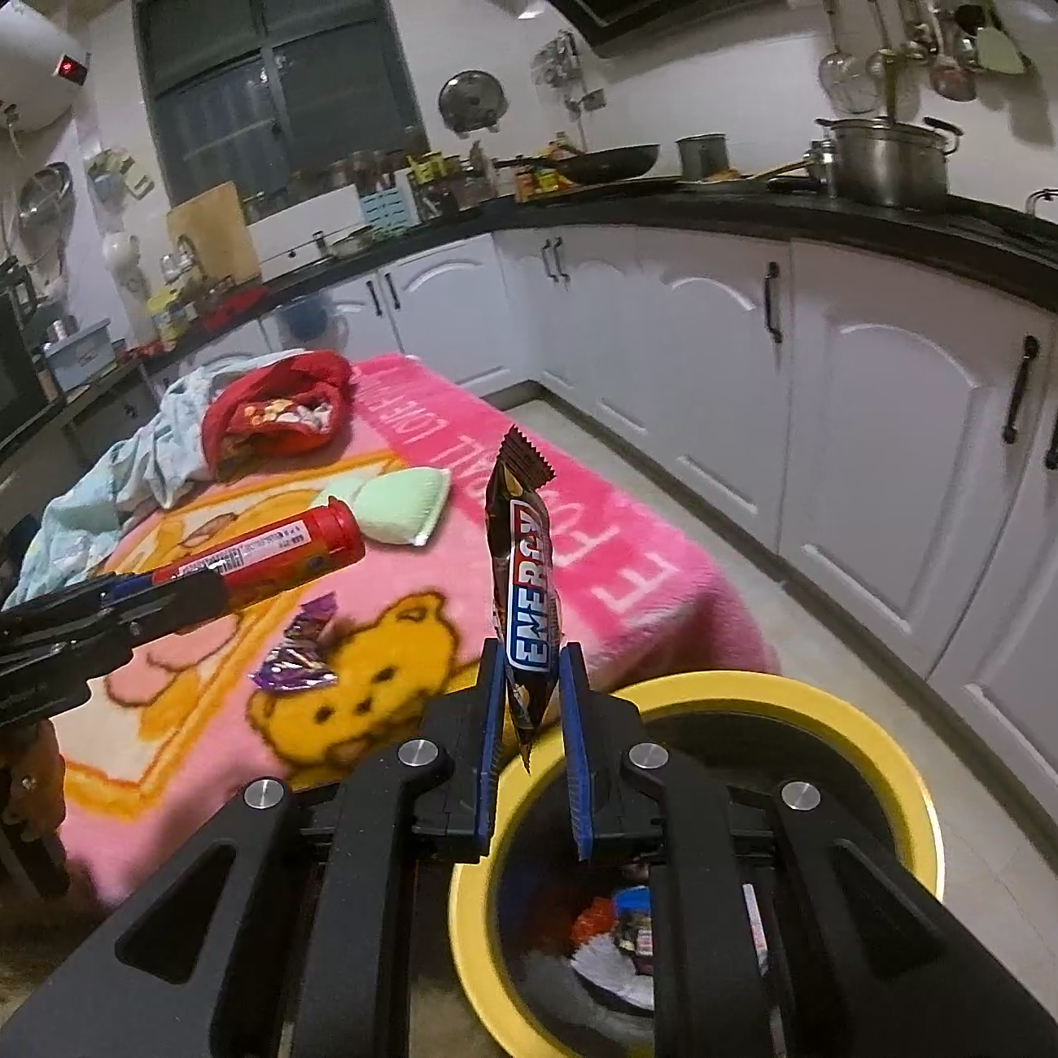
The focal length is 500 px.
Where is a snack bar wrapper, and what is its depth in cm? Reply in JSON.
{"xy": [515, 512], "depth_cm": 13.7}
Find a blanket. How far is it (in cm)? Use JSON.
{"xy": [176, 729], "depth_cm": 27.7}
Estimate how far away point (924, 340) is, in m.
0.414
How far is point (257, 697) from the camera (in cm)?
29.1
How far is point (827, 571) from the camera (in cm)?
77.2
